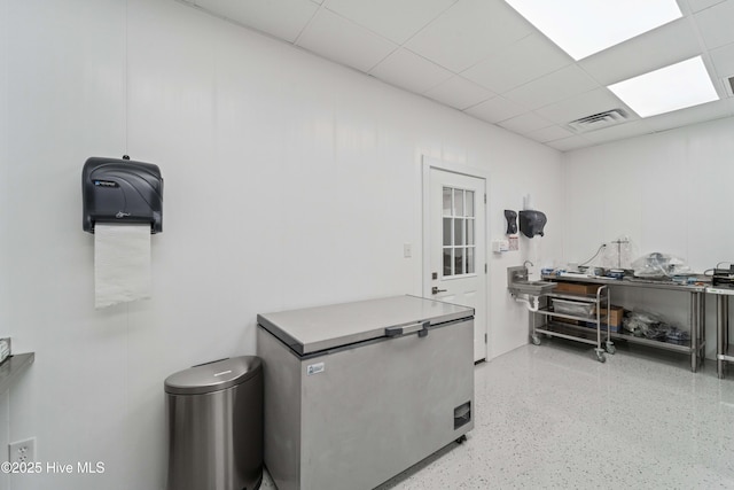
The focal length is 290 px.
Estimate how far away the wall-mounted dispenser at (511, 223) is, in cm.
373.4
